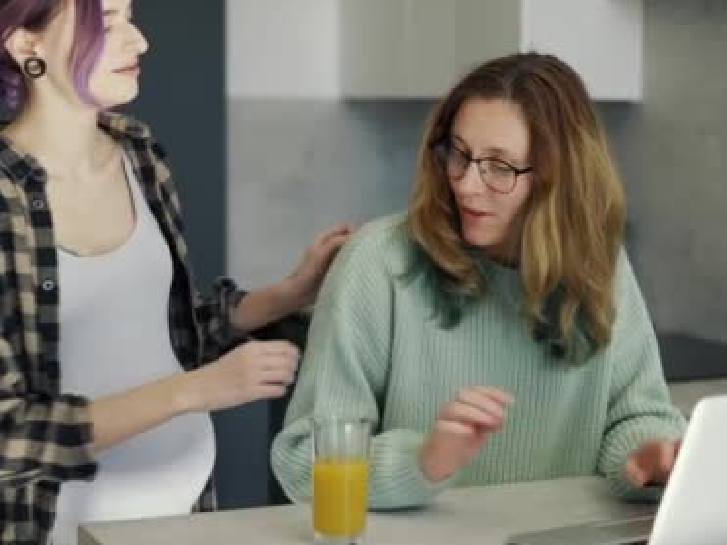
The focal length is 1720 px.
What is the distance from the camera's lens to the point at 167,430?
235 cm

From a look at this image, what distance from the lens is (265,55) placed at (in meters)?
4.18

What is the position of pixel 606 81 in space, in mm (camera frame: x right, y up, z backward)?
(525, 413, -3692)

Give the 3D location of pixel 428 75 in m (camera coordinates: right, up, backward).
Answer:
(0.15, 0.44, -3.86)

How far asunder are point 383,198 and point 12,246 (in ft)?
7.43

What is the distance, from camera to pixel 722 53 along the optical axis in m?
3.52

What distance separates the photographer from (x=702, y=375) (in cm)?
317

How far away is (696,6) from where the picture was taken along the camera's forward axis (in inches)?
141

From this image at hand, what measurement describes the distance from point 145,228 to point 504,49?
4.61 ft

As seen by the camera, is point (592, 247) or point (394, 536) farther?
point (592, 247)

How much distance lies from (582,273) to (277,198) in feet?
6.95

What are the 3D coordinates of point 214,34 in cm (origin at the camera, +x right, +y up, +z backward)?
(-35, 56, -403)

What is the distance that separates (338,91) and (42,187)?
7.03 feet

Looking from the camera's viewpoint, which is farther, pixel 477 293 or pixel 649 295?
pixel 649 295

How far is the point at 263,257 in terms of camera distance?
419 cm

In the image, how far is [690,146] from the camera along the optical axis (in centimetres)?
364

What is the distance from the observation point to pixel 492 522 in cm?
188

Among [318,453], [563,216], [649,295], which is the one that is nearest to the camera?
[318,453]

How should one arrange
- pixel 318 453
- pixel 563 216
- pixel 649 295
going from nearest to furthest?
pixel 318 453, pixel 563 216, pixel 649 295

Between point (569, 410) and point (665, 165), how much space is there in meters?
1.59

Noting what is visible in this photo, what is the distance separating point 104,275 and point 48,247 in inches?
4.1

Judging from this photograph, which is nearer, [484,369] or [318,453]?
[318,453]

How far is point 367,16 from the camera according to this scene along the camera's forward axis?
414 centimetres
